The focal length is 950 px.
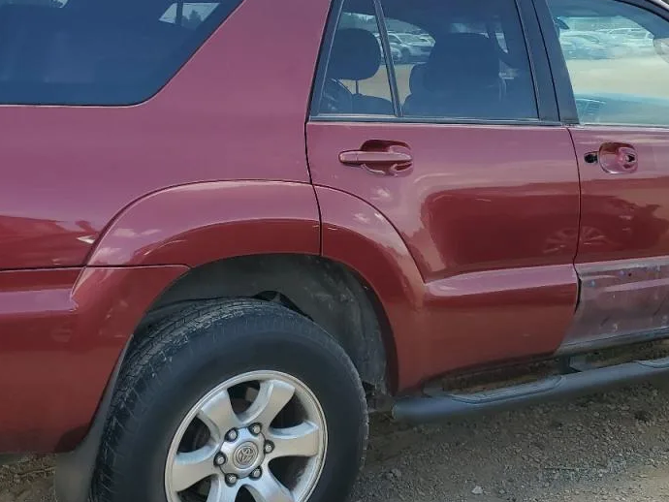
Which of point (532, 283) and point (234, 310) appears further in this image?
point (532, 283)

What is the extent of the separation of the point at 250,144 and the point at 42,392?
33.3 inches

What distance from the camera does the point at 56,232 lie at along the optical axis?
7.55 feet

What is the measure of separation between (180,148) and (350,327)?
859 millimetres

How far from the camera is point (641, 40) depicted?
3.71 metres

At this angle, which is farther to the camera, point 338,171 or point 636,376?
point 636,376

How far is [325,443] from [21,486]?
122 cm

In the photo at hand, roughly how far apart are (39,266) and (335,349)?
2.89ft

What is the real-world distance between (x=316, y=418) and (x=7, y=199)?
1060 mm

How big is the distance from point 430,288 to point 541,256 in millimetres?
483

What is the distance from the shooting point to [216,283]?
2.74 m

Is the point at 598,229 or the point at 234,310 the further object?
the point at 598,229

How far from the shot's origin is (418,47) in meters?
3.03

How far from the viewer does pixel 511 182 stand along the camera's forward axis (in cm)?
305

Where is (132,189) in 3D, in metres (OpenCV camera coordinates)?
(-0.51, -0.16, 2.39)

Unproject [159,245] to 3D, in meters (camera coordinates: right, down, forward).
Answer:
(-0.45, -0.01, 2.42)

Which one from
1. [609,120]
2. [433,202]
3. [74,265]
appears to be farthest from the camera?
[609,120]

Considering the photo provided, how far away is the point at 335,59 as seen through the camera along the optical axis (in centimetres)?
281

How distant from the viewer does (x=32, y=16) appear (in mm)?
2393

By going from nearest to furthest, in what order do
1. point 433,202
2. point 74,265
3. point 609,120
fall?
point 74,265
point 433,202
point 609,120

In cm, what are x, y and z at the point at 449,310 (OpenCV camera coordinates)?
(36, 19, 296)

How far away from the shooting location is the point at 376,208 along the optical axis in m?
2.77

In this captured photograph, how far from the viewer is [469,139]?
2.99m
